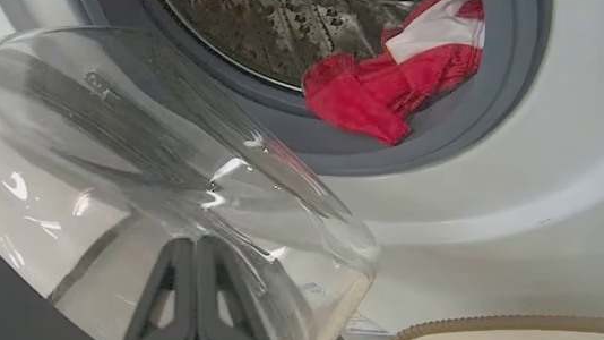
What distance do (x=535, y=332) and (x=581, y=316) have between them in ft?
0.132

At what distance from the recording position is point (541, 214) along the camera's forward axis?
0.407 metres

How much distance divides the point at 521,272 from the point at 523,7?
0.776 feet

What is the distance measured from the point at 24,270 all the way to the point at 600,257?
369 mm

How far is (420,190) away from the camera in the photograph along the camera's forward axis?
1.496 ft

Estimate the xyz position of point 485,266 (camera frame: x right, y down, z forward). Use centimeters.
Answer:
(14.5, 7.8, 48.1)

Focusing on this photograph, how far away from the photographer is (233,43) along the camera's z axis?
52.9cm

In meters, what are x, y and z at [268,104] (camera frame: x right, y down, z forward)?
(-0.029, -0.058, 0.503)

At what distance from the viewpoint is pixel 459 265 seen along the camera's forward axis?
49.6 cm

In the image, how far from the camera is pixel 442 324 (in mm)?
516

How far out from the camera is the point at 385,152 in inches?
17.29

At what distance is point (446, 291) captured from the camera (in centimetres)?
54.2

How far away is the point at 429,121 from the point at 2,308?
1.087 feet

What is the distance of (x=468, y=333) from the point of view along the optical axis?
1.664ft

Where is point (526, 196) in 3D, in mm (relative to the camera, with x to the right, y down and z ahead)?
(149, 18, 408)

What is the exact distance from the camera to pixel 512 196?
0.415 metres
